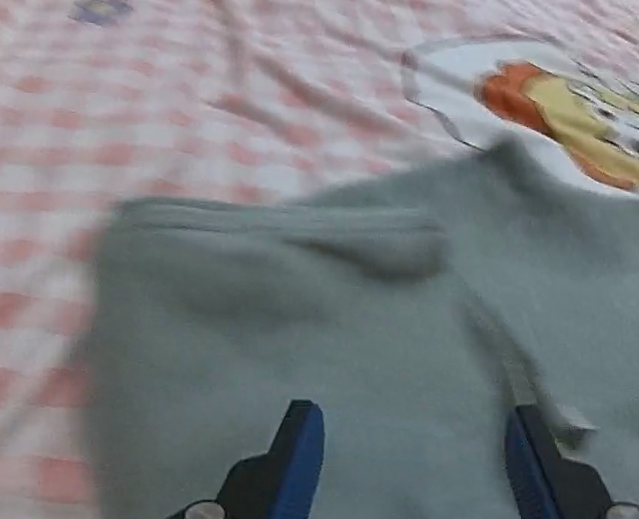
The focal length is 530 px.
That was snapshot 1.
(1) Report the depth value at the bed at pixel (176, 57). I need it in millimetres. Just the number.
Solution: 348
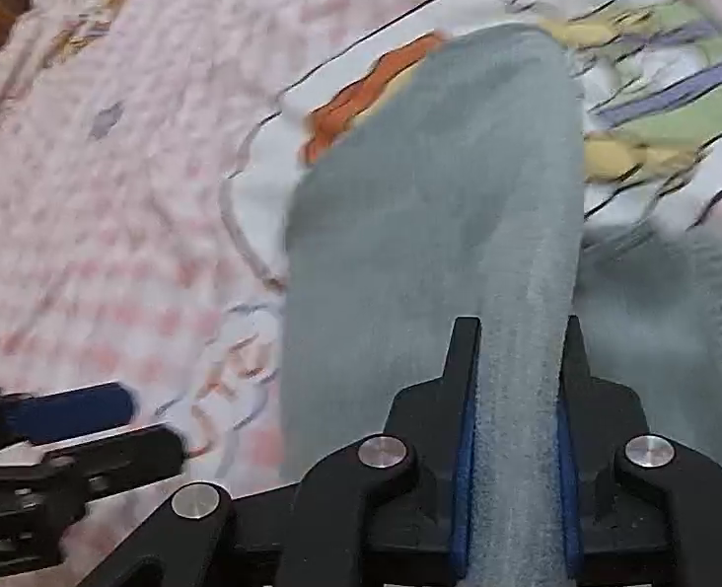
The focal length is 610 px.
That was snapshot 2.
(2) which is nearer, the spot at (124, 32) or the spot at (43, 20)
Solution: spot at (124, 32)
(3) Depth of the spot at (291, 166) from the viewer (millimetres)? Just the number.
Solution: 386
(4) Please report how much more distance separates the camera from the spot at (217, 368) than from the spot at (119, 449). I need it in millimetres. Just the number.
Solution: 124
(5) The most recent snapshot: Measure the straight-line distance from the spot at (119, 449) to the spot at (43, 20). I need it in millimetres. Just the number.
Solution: 1039
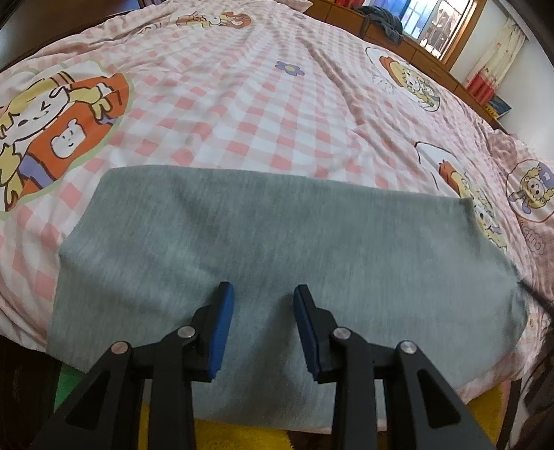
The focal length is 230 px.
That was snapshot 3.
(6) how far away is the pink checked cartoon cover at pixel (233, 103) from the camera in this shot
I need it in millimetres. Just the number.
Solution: 210
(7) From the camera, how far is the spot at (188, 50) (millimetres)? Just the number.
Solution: 280
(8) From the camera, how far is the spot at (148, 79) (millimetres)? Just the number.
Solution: 203
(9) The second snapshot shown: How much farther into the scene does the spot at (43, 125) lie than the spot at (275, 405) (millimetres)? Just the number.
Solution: 423
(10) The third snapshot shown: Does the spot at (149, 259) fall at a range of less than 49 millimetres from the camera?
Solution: No
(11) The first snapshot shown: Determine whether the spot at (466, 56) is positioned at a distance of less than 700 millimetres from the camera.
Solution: Yes
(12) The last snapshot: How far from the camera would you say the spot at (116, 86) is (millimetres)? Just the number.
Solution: 180
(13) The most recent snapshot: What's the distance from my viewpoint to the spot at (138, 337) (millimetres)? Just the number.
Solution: 86
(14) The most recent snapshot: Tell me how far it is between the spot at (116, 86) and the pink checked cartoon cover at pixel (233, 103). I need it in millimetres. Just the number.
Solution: 153
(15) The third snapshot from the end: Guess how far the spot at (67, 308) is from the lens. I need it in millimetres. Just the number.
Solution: 198
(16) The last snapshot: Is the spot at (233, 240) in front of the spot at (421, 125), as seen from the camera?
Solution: Yes
